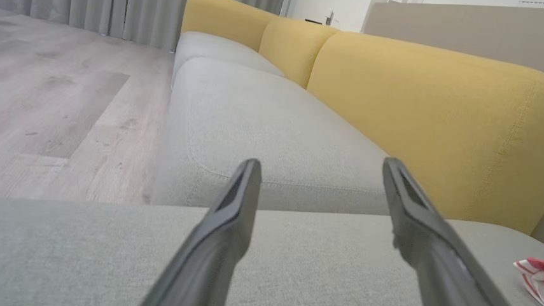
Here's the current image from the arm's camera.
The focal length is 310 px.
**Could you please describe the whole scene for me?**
The view looks along a long sofa with grey seats and a yellow backrest, with two dark gripper fingers in the foreground. Pale wood-look flooring lies to the left, and grey curtains hang in the background.

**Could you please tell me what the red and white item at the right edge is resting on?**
The red and white item is resting on the grey seat of the sofa.

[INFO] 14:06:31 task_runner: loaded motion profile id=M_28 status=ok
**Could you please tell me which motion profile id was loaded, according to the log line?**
M_28

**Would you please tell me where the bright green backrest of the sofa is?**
The sofa's backrest is actually yellow rather than green, and it runs along the right side behind the grey seats.

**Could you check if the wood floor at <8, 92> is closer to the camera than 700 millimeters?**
nope

